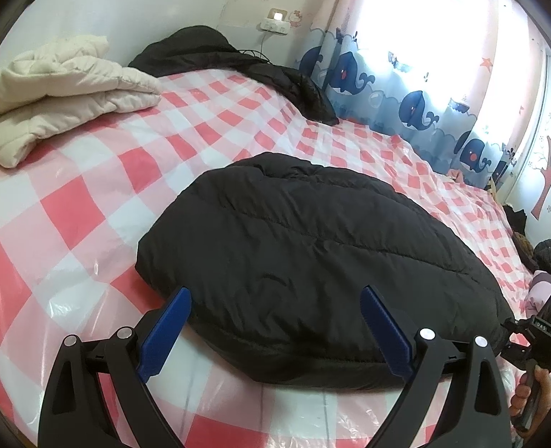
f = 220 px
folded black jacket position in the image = <311, 251>
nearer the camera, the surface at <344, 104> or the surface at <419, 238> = surface at <419, 238>
